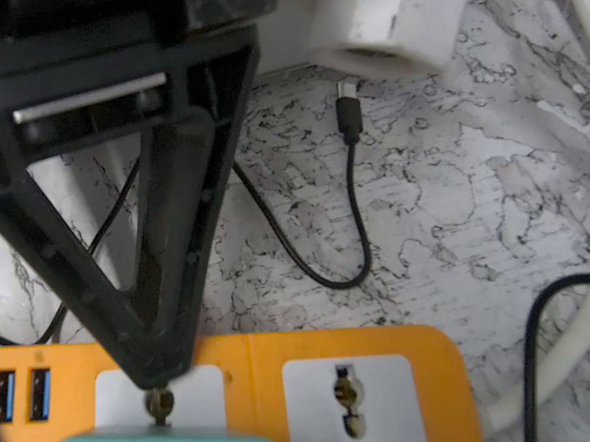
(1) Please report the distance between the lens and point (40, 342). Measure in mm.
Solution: 134 mm.
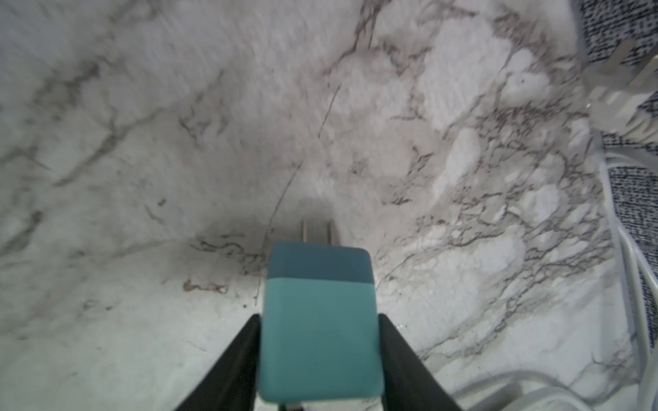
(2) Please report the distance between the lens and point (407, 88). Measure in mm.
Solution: 114 mm.
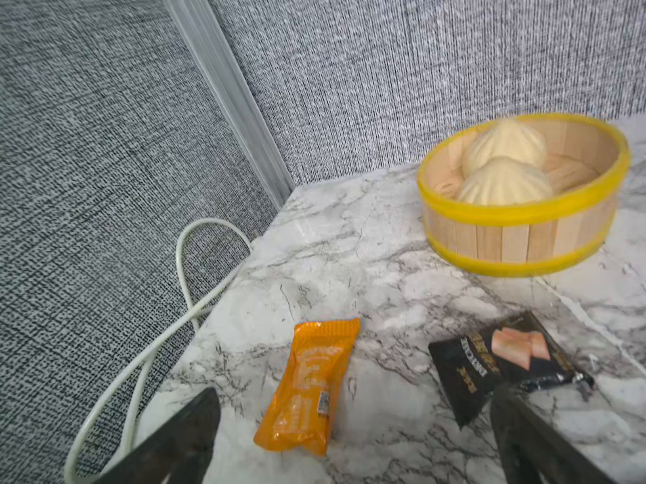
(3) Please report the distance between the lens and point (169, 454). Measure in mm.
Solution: 73 mm.
